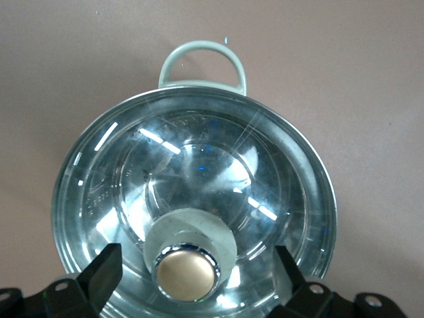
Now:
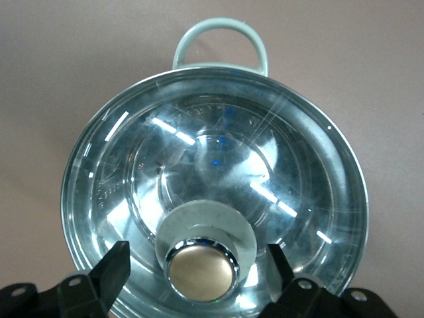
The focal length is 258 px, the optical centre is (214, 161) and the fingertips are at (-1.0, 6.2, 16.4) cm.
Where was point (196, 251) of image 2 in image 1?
[181, 255]
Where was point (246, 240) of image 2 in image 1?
[227, 244]
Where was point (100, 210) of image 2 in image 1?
[90, 218]
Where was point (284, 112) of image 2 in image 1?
[261, 127]
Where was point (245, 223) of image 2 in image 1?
[226, 229]
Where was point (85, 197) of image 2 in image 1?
[75, 205]
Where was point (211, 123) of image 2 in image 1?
[195, 133]
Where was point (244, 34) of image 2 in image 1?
[225, 55]
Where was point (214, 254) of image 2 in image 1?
[197, 258]
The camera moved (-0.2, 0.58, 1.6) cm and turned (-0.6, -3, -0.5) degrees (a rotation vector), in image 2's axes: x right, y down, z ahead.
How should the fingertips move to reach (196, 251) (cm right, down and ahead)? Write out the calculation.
Same point in image 1: (181, 255)
Lens distortion: small
Without the rotation = (181, 255) rotated by (0.6, 3, 0.5) degrees = (194, 251)
Shift in x = 194 - 196 = -2 px, too small to triangulate
Depth by eye: about 14.6 cm
Right of the camera = (x - centre x) * depth / focal length = (196 - 214) * 14.6 / 258 = -1.0 cm
Down from the camera = (y - centre y) * depth / focal length = (251 - 161) * 14.6 / 258 = 5.1 cm
From the fingertips = (right, down, depth) - fingertips = (-1.0, 5.1, 14.6) - (-1.0, 6.2, 16.4) = (0.0, -1.1, -1.8) cm
Between the fingers? maybe
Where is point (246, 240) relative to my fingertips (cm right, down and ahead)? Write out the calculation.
Same point in image 1: (227, 244)
Lens distortion: small
Without the rotation = (227, 244) rotated by (0.6, 3, 0.5) degrees = (240, 242)
Shift in x = 240 - 246 = -6 px, too small to triangulate
Depth by eye: about 17.2 cm
Right of the camera = (x - centre x) * depth / focal length = (246 - 214) * 17.2 / 258 = 2.1 cm
Down from the camera = (y - centre y) * depth / focal length = (240 - 161) * 17.2 / 258 = 5.3 cm
From the fingertips = (right, down, depth) - fingertips = (2.1, 5.3, 17.2) - (-1.0, 6.2, 16.4) = (3.1, -0.9, 0.8) cm
Between the fingers? maybe
